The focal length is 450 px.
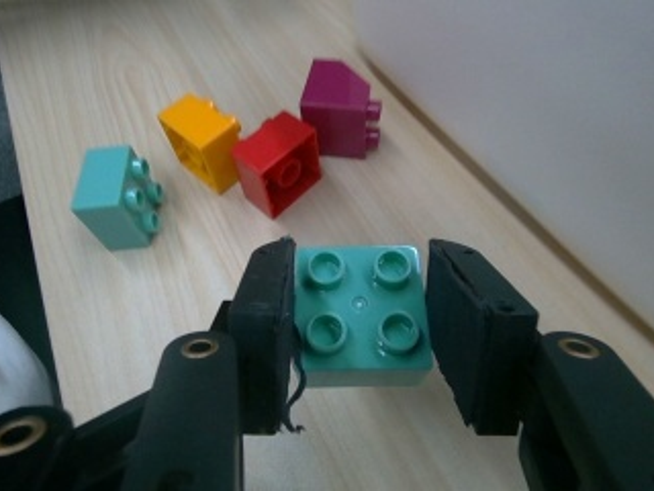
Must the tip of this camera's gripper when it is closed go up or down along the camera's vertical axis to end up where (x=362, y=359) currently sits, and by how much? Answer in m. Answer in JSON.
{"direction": "down", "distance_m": 0.018}

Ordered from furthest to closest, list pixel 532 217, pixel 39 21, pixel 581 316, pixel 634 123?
pixel 39 21, pixel 532 217, pixel 581 316, pixel 634 123

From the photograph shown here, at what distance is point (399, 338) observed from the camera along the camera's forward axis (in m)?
0.097

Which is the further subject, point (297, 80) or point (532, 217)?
point (297, 80)

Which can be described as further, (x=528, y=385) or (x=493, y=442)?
(x=493, y=442)

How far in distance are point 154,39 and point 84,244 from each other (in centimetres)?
14.8

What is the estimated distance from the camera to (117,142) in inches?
9.00

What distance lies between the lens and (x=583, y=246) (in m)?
0.160

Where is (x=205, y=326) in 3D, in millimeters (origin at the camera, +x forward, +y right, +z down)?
(173, -47, 32)

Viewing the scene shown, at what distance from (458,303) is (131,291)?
0.477 ft

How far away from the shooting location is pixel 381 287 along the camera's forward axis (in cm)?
10.6

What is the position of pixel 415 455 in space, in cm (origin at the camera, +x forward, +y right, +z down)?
(14.5, 2.9, 6.8)

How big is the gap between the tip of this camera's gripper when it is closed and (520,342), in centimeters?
4.8

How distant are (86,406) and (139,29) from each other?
232 millimetres

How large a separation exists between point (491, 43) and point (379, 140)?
69 mm

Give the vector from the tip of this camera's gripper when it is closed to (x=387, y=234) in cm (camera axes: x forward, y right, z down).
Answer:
(7.7, 1.8, -1.1)

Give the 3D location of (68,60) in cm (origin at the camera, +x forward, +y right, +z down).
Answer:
(26.8, -15.8, -11.3)

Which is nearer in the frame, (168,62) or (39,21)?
(168,62)

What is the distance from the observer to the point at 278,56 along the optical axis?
0.256 m

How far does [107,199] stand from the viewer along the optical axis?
0.168 metres

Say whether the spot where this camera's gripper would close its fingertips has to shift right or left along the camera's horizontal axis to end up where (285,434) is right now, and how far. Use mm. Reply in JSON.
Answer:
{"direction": "left", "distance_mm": 22}

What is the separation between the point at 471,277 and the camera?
0.272ft

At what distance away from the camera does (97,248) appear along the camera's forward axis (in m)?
0.195

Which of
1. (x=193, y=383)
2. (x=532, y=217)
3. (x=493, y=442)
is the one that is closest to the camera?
(x=193, y=383)

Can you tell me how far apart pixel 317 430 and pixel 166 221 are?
0.112m

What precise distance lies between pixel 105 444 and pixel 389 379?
5.8cm

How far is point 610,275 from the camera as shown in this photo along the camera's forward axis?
0.155 meters
